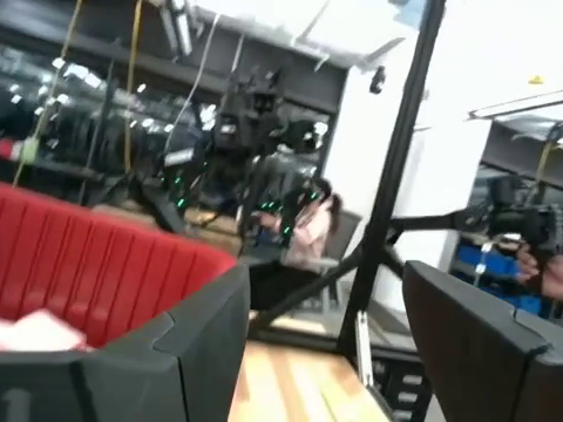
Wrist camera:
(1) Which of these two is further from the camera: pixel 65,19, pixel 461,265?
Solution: Pixel 461,265.
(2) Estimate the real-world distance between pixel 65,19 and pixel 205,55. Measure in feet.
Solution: 5.3 ft.
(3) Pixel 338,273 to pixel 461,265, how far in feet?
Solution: 19.3 ft.
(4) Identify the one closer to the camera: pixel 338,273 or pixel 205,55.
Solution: Pixel 338,273.
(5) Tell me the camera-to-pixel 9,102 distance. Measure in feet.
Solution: 14.6 ft.
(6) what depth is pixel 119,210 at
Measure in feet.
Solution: 7.0 ft.
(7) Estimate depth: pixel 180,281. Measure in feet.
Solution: 2.0 ft.
